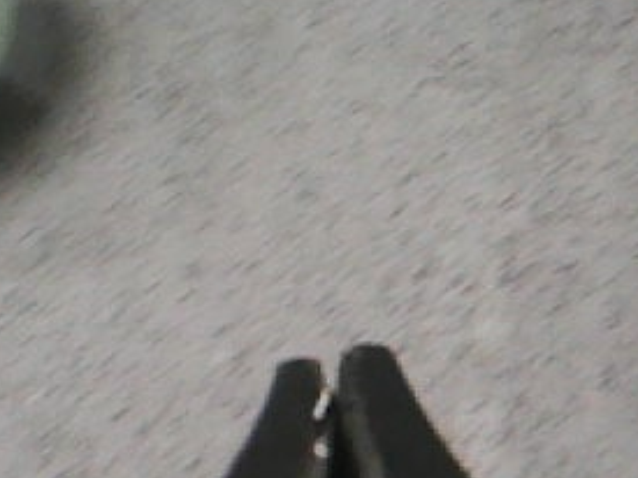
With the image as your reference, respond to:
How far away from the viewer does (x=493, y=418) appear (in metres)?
0.275

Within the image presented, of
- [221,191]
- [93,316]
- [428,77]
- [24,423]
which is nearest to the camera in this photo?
[24,423]

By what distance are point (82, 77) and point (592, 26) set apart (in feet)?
0.558

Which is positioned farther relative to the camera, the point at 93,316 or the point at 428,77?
the point at 428,77

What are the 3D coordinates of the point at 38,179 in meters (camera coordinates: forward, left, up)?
(0.349, 0.086, 0.018)

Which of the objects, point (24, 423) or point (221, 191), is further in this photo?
point (221, 191)

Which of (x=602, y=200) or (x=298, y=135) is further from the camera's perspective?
(x=298, y=135)

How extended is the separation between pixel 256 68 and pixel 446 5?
0.069 m

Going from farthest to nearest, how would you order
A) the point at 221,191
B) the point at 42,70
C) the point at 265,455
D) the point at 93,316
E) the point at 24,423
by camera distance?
the point at 42,70 → the point at 221,191 → the point at 93,316 → the point at 24,423 → the point at 265,455

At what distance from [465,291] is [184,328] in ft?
0.244

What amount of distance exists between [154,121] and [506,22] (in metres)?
0.121

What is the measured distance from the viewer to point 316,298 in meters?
0.305

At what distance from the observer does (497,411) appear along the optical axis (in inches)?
10.87

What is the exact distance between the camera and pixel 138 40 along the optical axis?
0.391m

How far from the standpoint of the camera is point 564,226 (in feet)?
1.024

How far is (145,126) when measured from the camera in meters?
0.360

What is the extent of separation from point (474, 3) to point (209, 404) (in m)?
0.173

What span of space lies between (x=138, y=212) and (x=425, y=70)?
0.335 feet

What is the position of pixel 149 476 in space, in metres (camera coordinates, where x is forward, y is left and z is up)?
(0.276, 0.040, -0.055)

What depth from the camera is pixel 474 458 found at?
10.57 inches

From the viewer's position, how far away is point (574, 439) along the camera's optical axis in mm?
269

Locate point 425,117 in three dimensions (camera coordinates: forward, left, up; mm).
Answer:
(348, -33, 37)

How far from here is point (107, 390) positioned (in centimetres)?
29.4
